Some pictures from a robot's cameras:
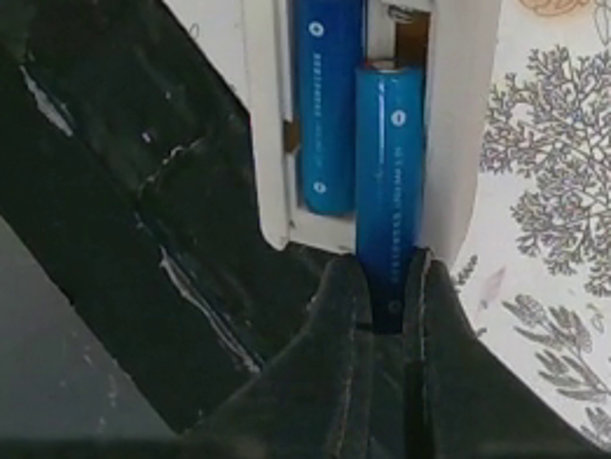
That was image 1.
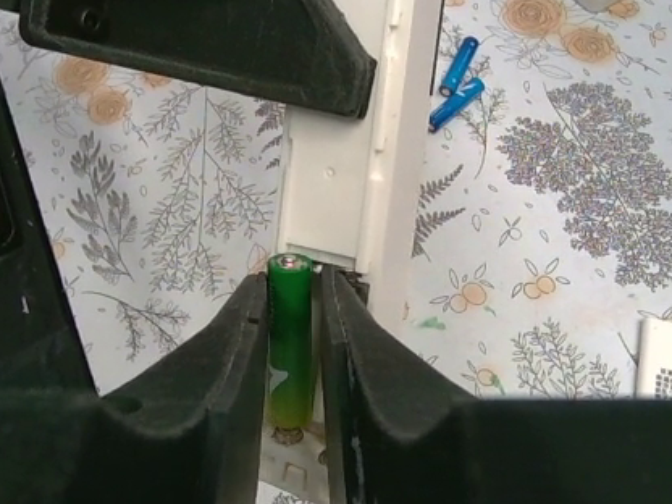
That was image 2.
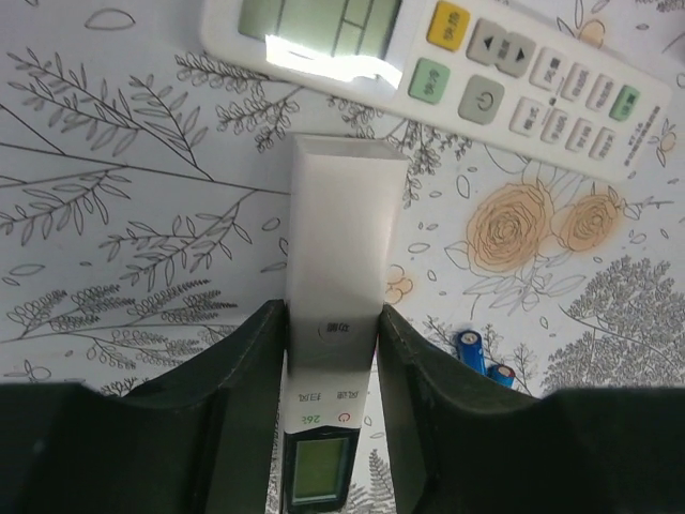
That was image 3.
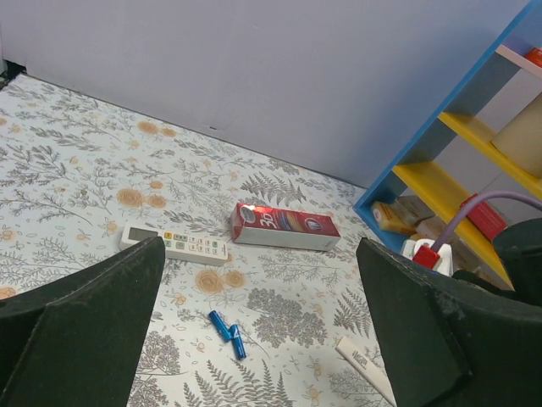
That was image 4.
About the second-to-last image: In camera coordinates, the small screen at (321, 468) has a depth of 163 mm.
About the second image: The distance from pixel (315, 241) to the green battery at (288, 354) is 27 mm.
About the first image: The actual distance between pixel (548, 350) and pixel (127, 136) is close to 175 mm.
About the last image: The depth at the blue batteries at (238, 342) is 416 mm.
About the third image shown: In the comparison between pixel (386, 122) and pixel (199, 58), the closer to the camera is pixel (199, 58).
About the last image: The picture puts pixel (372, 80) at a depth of 713 mm.
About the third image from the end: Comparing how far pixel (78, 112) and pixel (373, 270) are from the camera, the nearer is pixel (373, 270).
